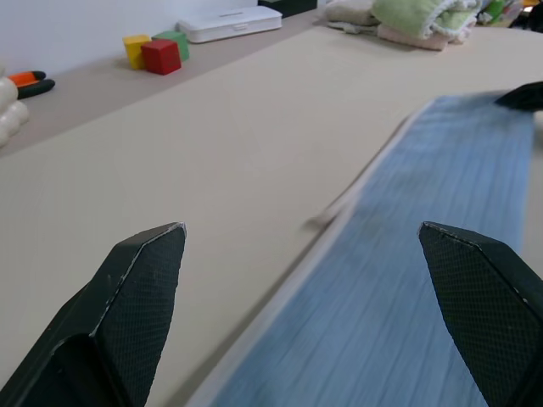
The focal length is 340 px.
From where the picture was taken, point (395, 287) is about 19.2cm away.
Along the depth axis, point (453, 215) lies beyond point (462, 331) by 15.4cm.
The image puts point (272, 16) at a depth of 65.6cm.
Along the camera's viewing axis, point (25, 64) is 48.1cm out.
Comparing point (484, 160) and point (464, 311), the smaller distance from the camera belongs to point (464, 311).
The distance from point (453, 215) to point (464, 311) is 17.6cm.
